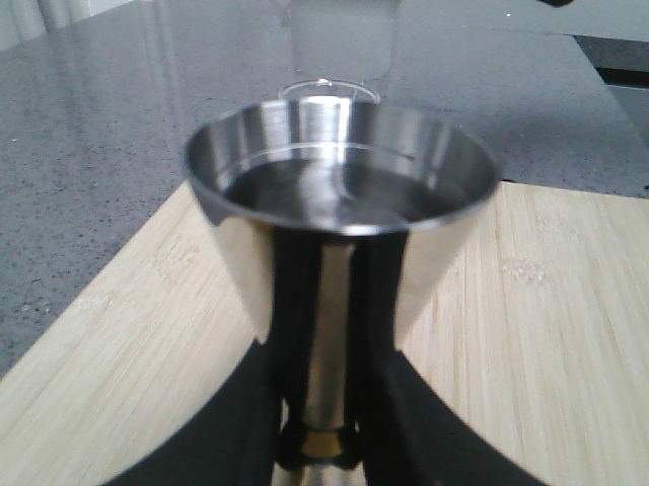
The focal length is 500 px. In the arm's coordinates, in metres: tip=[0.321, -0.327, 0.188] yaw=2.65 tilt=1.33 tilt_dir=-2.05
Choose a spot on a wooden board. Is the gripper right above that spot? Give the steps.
Wooden board: at (530, 336)
Going straight down, the gripper lands at: (323, 364)
Gap right in the picture ≈ 0.084 m
Gap up in the picture ≈ 0.064 m
Picture right, in the arm's axes = (cos(yaw), sin(yaw)) = (cos(2.65), sin(2.65)) = (-0.882, 0.472)
Picture up, in the arm's axes = (-sin(yaw), cos(yaw)) = (-0.472, -0.882)
Move = gap right × picture right + gap up × picture up = 0.084 × (-0.882, 0.472) + 0.064 × (-0.472, -0.882) = (-0.104, -0.017) m
New position = tip + move = (0.321, -0.327) + (-0.104, -0.017) = (0.217, -0.344) m
Distance to move = √((-0.104)² + (-0.017)²) = 0.105 m
Lined up (within 0.02 m)? 0.105 ≥ 0.02, so no
